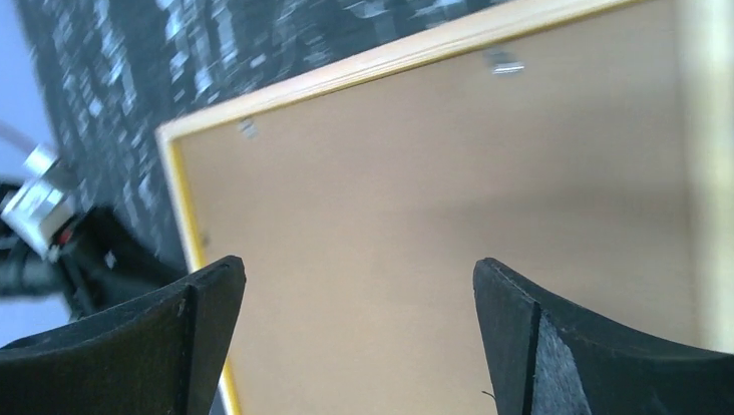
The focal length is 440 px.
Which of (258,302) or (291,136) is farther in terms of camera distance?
(258,302)

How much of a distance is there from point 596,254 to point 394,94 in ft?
0.48

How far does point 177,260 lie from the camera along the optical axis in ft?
1.63

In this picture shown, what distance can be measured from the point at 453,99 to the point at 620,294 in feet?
0.44

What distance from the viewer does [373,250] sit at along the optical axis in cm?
30.8

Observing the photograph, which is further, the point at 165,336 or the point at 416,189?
the point at 416,189

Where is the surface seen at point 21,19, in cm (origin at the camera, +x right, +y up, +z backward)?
(-49.6, 27.0, -63.7)

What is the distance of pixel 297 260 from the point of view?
360 mm

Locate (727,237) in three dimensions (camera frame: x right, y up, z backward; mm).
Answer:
(154, -13, -180)

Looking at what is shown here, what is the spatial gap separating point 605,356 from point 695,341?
0.18 meters

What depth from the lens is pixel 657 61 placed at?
0.18m

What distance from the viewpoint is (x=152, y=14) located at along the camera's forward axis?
0.42 meters

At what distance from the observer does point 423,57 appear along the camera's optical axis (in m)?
0.25

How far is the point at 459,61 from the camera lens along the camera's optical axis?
0.24 metres

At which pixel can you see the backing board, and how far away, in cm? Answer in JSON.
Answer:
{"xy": [454, 190], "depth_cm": 25.8}

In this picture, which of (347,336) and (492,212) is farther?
(347,336)

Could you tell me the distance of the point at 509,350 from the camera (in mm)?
109

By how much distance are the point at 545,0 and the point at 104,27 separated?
0.48m
